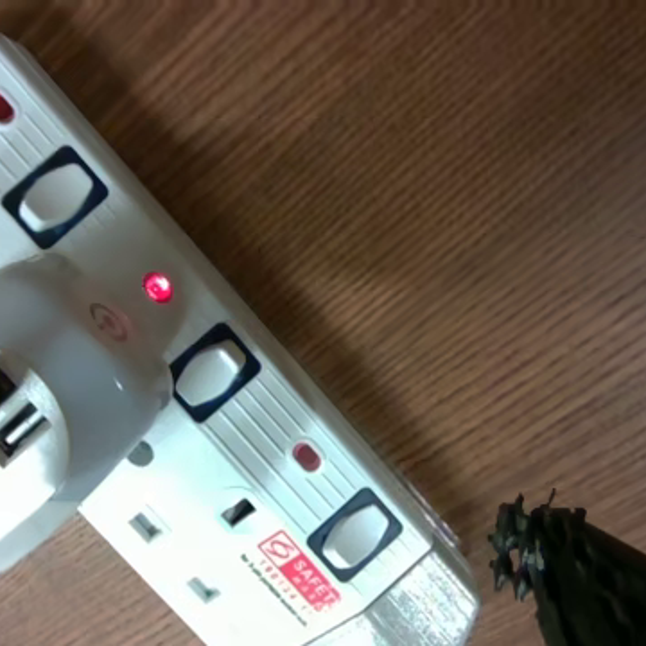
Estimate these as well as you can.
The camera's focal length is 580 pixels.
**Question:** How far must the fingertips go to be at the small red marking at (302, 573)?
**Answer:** Around 5.8 cm, I'd say.

